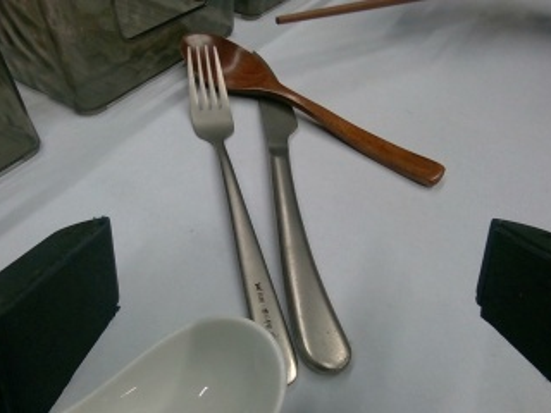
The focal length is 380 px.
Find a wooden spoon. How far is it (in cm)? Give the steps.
Position in the image: (248, 76)
Edges: (181, 41), (443, 172)
Size in pixels = sqrt((443 - 181)^2 + (172 - 41)^2) = 293 px
Actual size: about 17.9 cm
Depth = focal length * actual size / size in pixels = 380 * 17.9 / 293 = 23.2 cm
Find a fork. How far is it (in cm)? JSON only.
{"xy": [210, 116], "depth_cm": 21.9}
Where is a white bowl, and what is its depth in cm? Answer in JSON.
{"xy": [214, 369], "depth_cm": 11.9}
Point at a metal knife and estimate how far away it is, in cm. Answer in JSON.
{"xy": [321, 339], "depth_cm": 13.6}
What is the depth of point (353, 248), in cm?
17.0
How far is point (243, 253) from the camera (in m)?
0.16
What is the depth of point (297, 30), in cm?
31.5
